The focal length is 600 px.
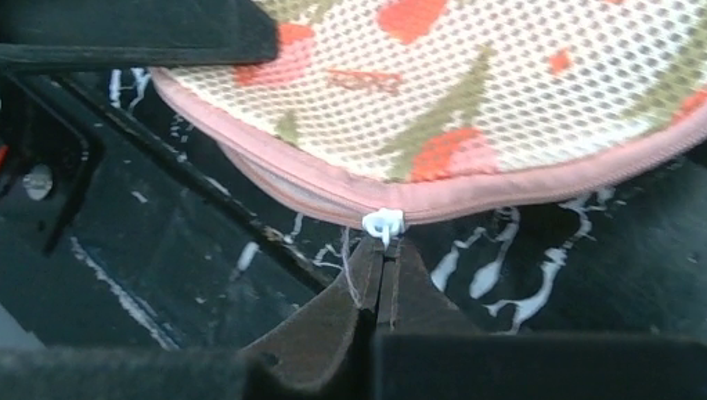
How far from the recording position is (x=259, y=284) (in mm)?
270

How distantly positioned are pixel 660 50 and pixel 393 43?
0.223 feet

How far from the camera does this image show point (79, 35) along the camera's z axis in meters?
0.162

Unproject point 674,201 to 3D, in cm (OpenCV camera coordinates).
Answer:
(10.3, 0.1, 18.2)

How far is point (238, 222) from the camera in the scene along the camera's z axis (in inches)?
10.96

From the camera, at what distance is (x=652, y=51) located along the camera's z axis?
0.421 feet

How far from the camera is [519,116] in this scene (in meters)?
0.139

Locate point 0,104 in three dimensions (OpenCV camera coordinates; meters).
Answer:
(-0.198, -0.055, 0.359)

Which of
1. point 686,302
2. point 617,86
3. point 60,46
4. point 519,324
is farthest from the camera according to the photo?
point 519,324

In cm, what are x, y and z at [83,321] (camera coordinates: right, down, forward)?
(-13.7, 6.2, 32.4)

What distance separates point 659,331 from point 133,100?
0.265m

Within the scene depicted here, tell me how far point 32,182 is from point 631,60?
324mm

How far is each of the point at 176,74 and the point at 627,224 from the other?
5.84 inches

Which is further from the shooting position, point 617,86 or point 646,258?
point 646,258

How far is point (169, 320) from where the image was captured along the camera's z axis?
0.969 feet

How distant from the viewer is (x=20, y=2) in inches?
6.18

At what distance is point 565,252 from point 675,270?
35 mm

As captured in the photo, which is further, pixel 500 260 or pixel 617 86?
pixel 500 260

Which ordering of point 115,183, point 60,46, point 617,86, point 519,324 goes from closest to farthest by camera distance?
point 617,86, point 60,46, point 519,324, point 115,183

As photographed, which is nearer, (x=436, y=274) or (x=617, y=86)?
(x=617, y=86)

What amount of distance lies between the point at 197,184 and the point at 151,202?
3.1cm

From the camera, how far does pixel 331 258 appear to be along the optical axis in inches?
9.78

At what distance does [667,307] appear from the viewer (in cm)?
18.1
